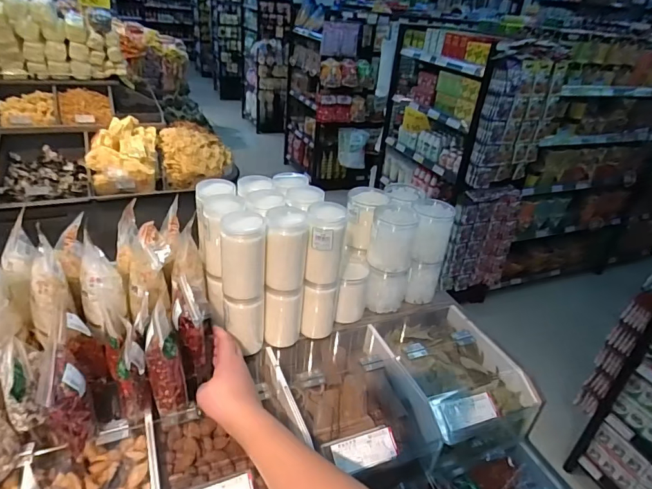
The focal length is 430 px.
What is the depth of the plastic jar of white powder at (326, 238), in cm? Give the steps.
Endpoints: (328, 201), (324, 285)
Actual size ≈ 13.5 cm
Size in pixels = √((328 − 324)² + (285 − 201)²) = 84 px
Distance = focal length × actual size / size in pixels = 430 × 13.5 / 84 = 69.1 cm
